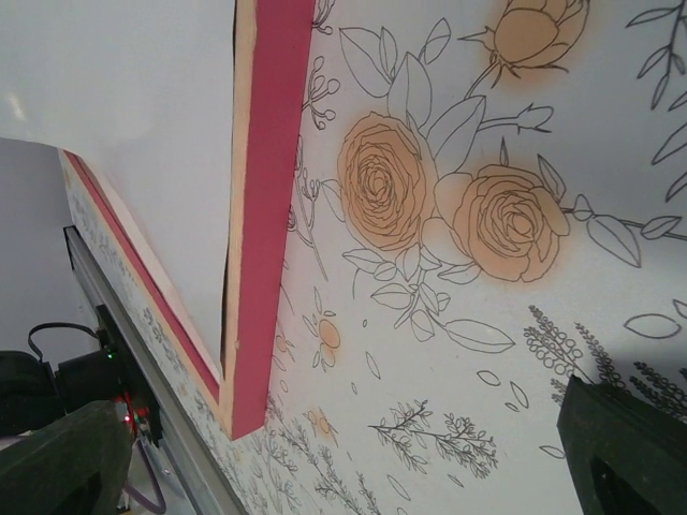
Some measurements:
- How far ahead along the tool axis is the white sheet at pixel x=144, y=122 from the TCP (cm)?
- The white sheet at pixel x=144, y=122 is 18.3 cm ahead.
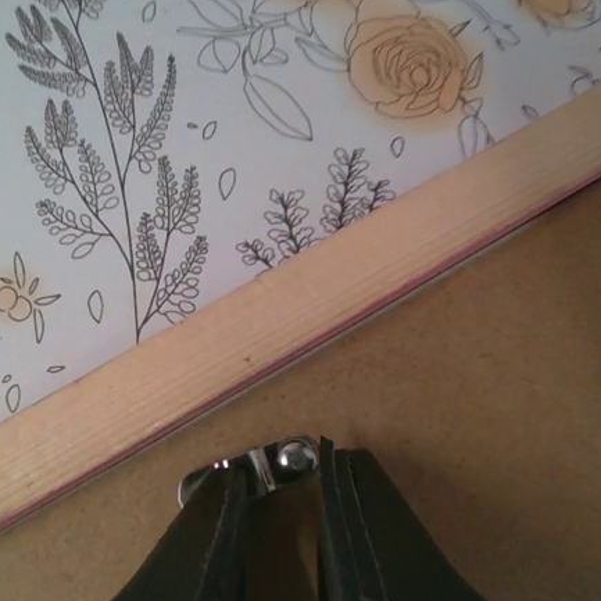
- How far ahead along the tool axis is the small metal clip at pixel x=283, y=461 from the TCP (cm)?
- The small metal clip at pixel x=283, y=461 is 1.1 cm ahead.
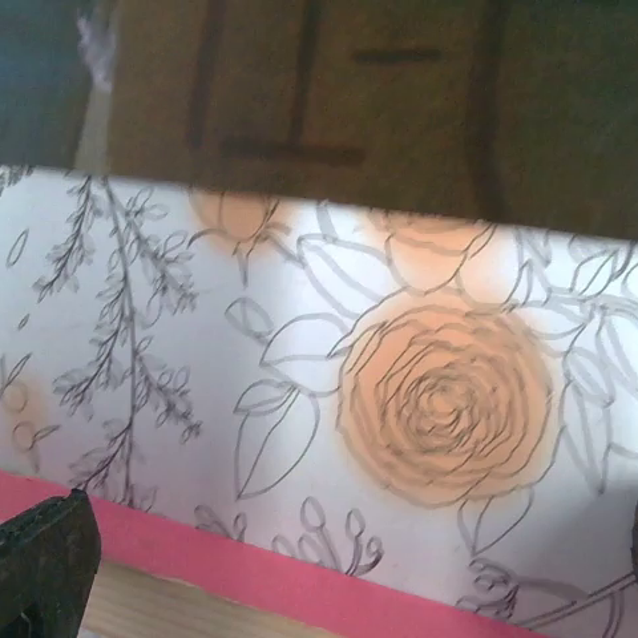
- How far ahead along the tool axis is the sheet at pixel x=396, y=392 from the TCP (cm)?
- The sheet at pixel x=396, y=392 is 1.9 cm ahead.
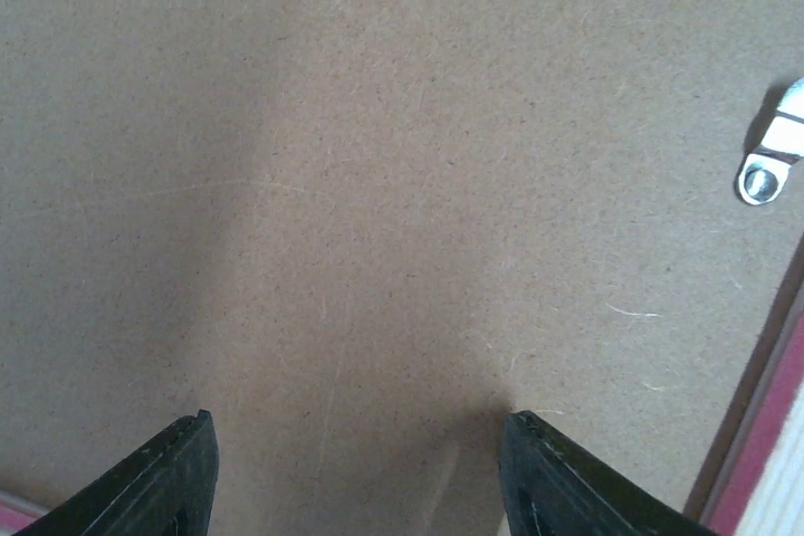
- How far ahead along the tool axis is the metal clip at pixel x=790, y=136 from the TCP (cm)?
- The metal clip at pixel x=790, y=136 is 1.9 cm ahead.
